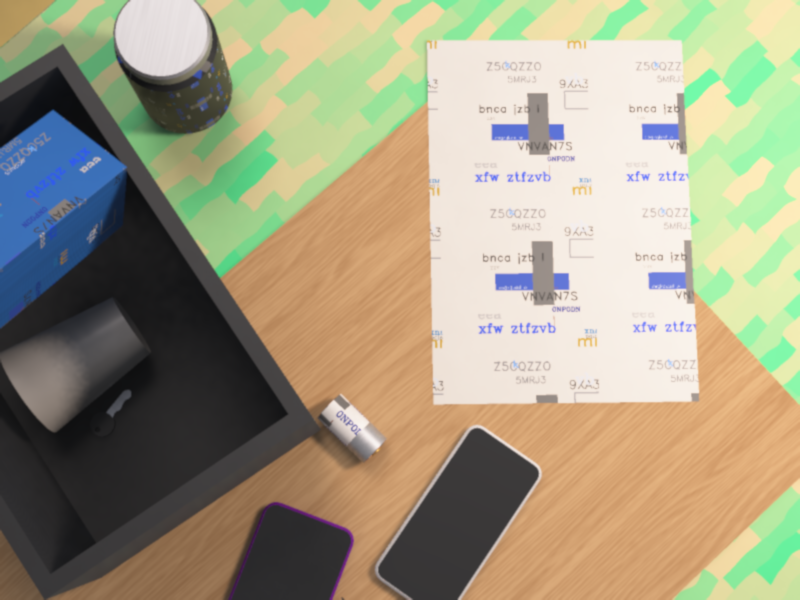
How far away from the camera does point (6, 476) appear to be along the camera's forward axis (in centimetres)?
80.3

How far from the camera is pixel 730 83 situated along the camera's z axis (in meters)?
1.000

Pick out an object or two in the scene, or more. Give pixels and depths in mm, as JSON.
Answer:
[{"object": "battery", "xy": [352, 428], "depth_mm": 920}]

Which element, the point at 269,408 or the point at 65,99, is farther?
the point at 269,408

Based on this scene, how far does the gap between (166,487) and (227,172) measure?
0.830ft

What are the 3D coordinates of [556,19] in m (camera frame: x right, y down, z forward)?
(0.129, -0.231, 1.003)

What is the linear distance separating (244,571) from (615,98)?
1.568 feet

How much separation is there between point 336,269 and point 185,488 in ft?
0.844

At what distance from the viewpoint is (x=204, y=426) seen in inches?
36.98

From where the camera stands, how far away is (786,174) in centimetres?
99.0

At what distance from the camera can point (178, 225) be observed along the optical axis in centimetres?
79.2

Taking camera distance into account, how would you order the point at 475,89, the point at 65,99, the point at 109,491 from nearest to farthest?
1. the point at 65,99
2. the point at 109,491
3. the point at 475,89

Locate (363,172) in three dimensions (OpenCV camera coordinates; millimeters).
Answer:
(-29, -102, 976)

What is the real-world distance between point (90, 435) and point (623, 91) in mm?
506

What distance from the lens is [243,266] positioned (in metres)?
0.962

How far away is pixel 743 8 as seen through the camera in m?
1.010

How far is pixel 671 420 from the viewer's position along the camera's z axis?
956 mm

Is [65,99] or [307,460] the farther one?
[307,460]
